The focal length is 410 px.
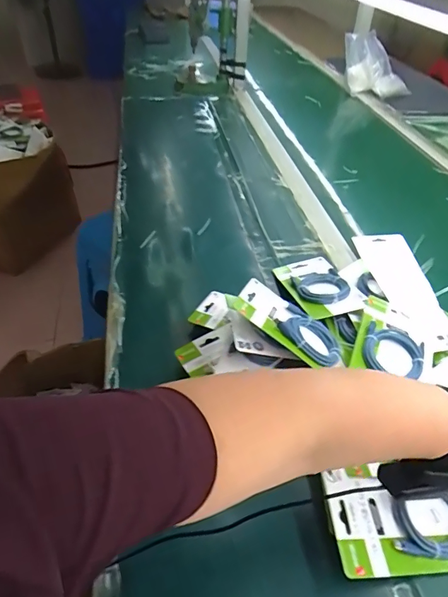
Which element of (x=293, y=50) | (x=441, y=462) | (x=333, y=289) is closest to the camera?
(x=441, y=462)

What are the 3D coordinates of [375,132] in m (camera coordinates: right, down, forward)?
(0.614, -0.671, 1.648)

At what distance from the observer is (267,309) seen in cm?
53.7

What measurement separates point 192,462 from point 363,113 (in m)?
1.713

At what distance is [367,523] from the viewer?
0.401m

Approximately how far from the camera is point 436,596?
1.254ft

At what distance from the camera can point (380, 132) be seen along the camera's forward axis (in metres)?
1.639

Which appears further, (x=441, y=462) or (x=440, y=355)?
(x=440, y=355)

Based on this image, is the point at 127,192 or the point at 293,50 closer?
the point at 127,192

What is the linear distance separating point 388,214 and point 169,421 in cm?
182.9

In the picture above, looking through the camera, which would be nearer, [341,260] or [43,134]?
[341,260]

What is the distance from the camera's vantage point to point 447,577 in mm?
393

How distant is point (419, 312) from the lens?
2.087ft

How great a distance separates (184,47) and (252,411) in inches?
77.95

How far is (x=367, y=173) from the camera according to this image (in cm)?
179.6

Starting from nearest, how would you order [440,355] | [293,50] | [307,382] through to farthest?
[307,382] → [440,355] → [293,50]

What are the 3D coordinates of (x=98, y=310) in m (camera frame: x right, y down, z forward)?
(-0.400, 0.037, 1.294)

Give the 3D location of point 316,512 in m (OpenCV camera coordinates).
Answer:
(0.096, 0.222, 0.424)

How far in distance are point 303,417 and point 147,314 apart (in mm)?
560

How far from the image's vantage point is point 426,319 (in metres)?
0.627

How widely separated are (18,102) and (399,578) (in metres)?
2.511

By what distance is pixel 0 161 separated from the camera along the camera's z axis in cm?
154.9

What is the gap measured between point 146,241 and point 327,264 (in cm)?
34.2
